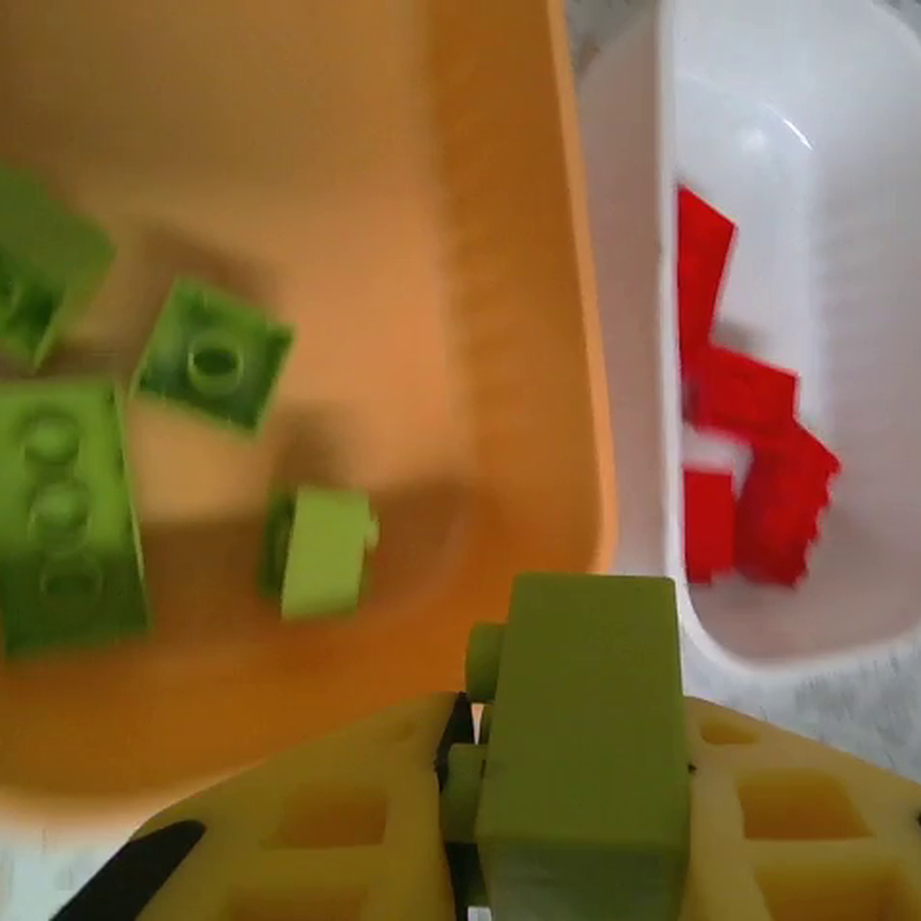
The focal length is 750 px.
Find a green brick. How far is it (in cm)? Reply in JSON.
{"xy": [47, 442], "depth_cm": 17.6}
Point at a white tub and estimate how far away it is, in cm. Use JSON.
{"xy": [804, 110], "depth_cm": 32.9}
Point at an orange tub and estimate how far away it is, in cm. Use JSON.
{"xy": [357, 164], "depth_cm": 23.0}
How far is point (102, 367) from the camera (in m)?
0.191
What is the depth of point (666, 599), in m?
0.086
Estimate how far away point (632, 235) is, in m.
0.228
